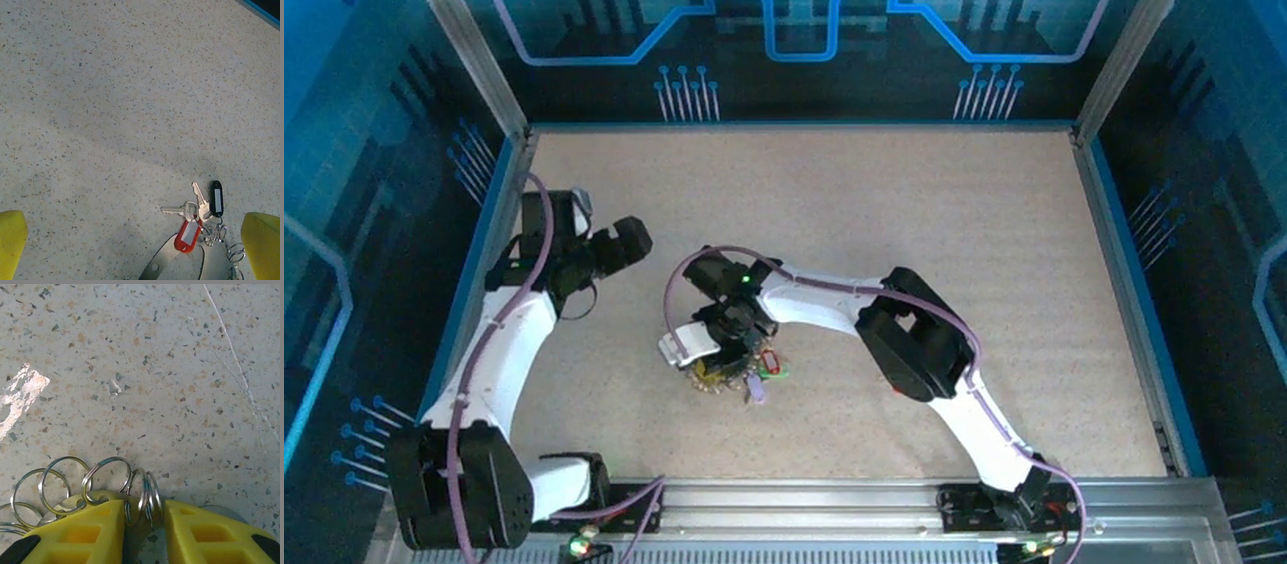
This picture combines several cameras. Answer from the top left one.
Tell me the distance between the camera and the black tag seen at 215,197.
A) 18.2 centimetres B) 30.5 centimetres C) 51.2 centimetres D) 85.8 centimetres
-> B)
In this image, is the keys seen at 196,209 over 71 centimetres away from the camera?
A) Yes B) No
-> B)
Of the two, the spot at pixel 272,219 and the spot at pixel 98,55, which one is farther back?
A) the spot at pixel 98,55 B) the spot at pixel 272,219
-> A)
Tell me if the spot at pixel 224,174 is nearer to the camera than 50 centimetres.
A) Yes B) No
-> A)
